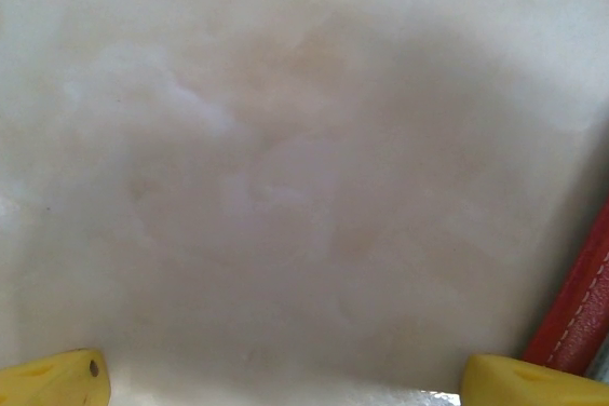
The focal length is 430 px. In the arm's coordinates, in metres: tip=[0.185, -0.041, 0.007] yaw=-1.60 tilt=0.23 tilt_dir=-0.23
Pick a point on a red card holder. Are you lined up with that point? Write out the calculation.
Red card holder: at (594, 295)
Spot straight below the gripper: (284, 371)
Gap right in the picture ~ 0.064 m
Gap up in the picture ~ 0.019 m
Picture right, in the arm's axes = (cos(yaw), sin(yaw)) = (cos(-1.60), sin(-1.60)) = (-0.029, -1.000)
Picture up, in the arm's axes = (-sin(yaw), cos(yaw)) = (1.000, -0.029)
Move = gap right * picture right + gap up * picture up = 0.064 * (-0.029, -1.000) + 0.019 * (1.000, -0.029) = (0.017, -0.065) m
Goal = tip + move = (0.185, -0.041) + (0.017, -0.065) = (0.202, -0.106) m
Distance to move = sqrt(0.017**2 + (-0.065)**2) = 0.067 m
Lined up (within 0.02 m)? 0.067 >= 0.02, so no
